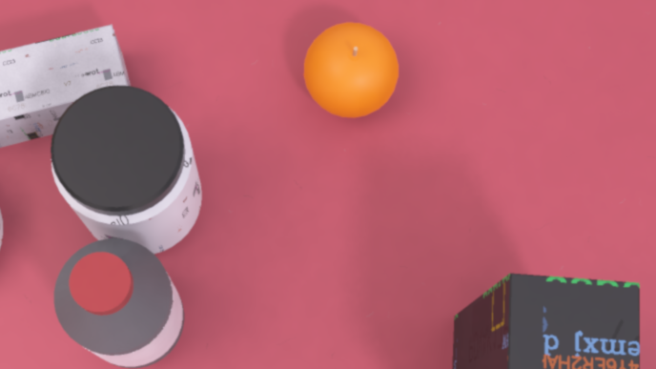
The bottle at pixel (x=119, y=303) is how far from the camera in cm?
53.6
What's the spatial distance between the bottle at pixel (x=119, y=303) and the surface at (x=64, y=74) in cm?
18.7
Give me the range from the camera to the jar at pixel (x=127, y=167). [cm]
58.0
Looking at this photo, what's the depth of the surface at (x=168, y=316) in cm?
59.0
Estimate the distance from the camera to the surface at (x=93, y=21). [cm]
72.6
How far does the jar at pixel (x=127, y=167) sit from the surface at (x=68, y=88) in cm?
10.7
From the camera, how far is the surface at (x=64, y=74) in cm?
66.3
